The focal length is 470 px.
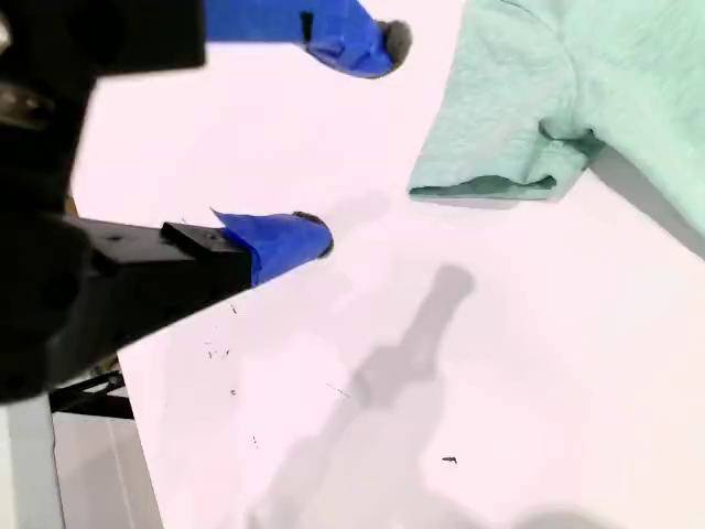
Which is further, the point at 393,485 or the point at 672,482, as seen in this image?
the point at 393,485

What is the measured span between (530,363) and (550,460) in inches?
1.11

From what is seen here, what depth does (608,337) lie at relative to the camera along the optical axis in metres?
0.13

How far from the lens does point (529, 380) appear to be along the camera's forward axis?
14.1cm

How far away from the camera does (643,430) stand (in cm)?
12.0

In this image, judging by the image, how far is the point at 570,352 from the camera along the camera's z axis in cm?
13.6

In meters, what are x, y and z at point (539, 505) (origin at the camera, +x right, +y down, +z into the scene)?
(0.043, 0.074, 0.130)

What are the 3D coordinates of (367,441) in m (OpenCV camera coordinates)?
(-0.003, 0.073, 0.171)

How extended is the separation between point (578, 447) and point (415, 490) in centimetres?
5.5

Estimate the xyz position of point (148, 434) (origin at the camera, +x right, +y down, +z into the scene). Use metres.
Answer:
(-0.119, 0.103, 0.251)

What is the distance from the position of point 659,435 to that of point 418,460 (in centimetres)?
7.2

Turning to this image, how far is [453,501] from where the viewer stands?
14.4cm

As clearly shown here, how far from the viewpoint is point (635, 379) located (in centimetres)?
12.4

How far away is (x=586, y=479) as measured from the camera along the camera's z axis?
125 millimetres

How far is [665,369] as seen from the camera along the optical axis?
0.12m

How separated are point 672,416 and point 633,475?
0.02m

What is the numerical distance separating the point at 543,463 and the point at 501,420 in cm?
1.6

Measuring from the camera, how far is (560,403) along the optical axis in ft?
0.44
